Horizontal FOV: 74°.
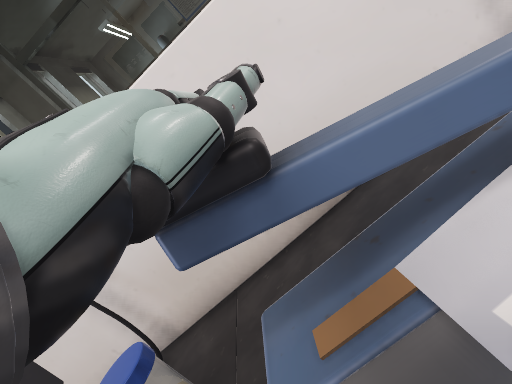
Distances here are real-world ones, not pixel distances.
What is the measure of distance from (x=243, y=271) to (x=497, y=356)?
1.115 feet

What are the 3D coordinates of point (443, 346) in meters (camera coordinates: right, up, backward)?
(0.073, -0.061, -0.134)

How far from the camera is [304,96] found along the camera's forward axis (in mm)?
375

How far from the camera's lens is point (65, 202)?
64 mm

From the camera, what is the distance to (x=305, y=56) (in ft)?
1.190

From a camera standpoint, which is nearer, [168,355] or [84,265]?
[84,265]

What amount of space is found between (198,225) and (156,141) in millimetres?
56

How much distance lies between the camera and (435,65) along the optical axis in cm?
37.2

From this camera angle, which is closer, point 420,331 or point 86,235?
point 86,235

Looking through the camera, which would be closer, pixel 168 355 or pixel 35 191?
pixel 35 191

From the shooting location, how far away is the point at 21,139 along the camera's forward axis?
75 millimetres

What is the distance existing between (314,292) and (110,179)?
17.3 centimetres

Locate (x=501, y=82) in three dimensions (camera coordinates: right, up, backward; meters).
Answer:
(0.093, 0.041, -0.129)

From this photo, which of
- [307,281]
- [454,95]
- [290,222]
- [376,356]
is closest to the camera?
[454,95]

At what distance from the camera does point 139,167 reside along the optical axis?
9.0 cm

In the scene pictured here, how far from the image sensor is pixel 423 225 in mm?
192

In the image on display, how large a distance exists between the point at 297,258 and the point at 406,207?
0.196 meters

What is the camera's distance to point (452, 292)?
146mm

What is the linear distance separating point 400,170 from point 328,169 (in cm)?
26.7

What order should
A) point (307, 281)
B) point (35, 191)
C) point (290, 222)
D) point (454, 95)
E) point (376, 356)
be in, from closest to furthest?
point (35, 191) < point (454, 95) < point (376, 356) < point (307, 281) < point (290, 222)

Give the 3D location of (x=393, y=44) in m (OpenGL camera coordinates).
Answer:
(0.146, 0.156, -0.363)

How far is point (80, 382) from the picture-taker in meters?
0.483
